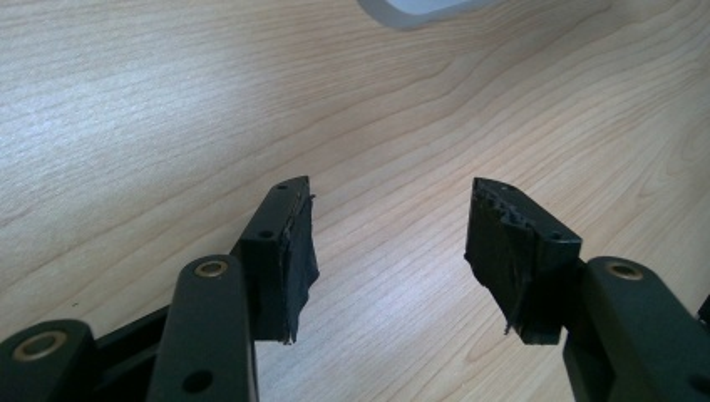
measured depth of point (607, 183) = 23 centimetres
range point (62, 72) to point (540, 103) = 21 centimetres
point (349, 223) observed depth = 14 centimetres
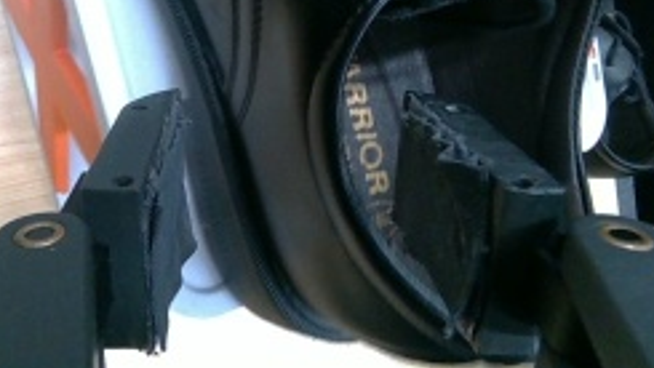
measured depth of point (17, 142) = 31 centimetres
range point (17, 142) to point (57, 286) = 29 centimetres
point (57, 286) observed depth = 6 centimetres
